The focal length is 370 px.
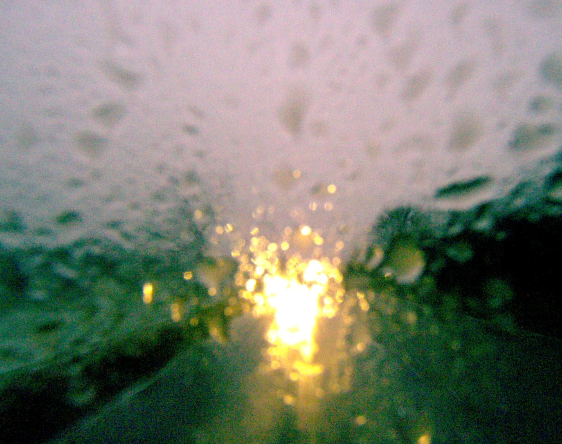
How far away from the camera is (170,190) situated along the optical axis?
1940 centimetres

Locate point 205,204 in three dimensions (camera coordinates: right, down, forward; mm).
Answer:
(-4504, -945, 22994)

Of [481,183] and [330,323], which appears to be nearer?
[330,323]

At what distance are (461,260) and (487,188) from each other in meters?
4.63

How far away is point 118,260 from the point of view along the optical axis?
7466 mm

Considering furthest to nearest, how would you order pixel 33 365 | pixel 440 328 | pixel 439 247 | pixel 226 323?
pixel 439 247, pixel 33 365, pixel 226 323, pixel 440 328

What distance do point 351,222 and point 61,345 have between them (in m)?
26.8

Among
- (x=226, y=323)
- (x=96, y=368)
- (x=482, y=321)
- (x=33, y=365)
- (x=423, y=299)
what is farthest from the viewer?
(x=423, y=299)

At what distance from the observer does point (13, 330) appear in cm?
3248

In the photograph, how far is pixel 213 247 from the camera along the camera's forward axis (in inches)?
843

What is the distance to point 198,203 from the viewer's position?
64.3 feet

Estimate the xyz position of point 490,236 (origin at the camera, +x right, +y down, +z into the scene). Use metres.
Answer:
(11.99, 0.84, 20.80)

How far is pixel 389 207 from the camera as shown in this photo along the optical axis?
187 feet

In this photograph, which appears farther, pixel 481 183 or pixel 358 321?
pixel 481 183

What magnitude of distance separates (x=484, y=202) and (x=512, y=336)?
16133mm

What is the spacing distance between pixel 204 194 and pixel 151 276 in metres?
14.2

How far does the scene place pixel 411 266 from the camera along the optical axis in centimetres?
3482

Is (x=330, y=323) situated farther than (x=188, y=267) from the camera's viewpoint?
No

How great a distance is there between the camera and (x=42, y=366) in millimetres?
17057

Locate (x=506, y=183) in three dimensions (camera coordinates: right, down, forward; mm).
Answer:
(13788, -2247, 22592)

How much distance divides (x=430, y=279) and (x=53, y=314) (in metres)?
43.0

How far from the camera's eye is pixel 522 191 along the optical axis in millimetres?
20399

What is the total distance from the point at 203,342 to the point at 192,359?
2.05 meters
